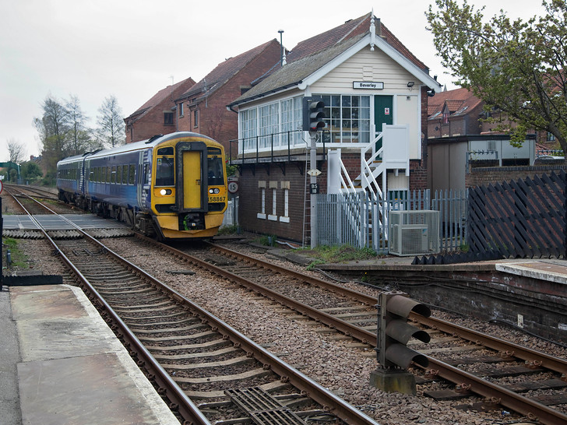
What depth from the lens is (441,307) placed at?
10.8 metres

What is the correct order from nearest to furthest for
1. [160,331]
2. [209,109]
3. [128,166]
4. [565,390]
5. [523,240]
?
[565,390] → [160,331] → [523,240] → [128,166] → [209,109]

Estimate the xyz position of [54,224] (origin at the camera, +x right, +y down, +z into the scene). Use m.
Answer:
(-9.41, 0.50, 26.47)

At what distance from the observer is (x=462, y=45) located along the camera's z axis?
19336 millimetres

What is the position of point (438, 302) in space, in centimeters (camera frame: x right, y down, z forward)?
(267, 155, 1103)

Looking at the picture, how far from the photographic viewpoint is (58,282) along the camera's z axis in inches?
487

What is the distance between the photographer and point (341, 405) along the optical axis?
18.7ft

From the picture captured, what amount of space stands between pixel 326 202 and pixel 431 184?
21.6 feet

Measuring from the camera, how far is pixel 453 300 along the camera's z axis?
10.6m

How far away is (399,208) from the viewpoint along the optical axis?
14654mm

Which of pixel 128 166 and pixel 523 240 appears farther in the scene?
pixel 128 166

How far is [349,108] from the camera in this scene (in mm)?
19517

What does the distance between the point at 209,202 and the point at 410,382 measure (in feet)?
43.5

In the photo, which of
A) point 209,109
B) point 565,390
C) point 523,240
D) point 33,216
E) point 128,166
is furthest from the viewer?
point 209,109

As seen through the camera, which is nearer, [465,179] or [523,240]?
[523,240]

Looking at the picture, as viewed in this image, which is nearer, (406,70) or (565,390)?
(565,390)

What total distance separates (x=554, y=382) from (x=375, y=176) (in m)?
12.2

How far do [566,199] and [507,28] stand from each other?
33.0 ft

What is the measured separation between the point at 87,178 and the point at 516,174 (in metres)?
22.1

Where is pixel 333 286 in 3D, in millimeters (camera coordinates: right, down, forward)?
(932, 1365, 11918)

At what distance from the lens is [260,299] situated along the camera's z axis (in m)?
11.3

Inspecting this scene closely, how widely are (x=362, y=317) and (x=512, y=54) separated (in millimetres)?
10852

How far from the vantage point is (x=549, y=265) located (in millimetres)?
9636
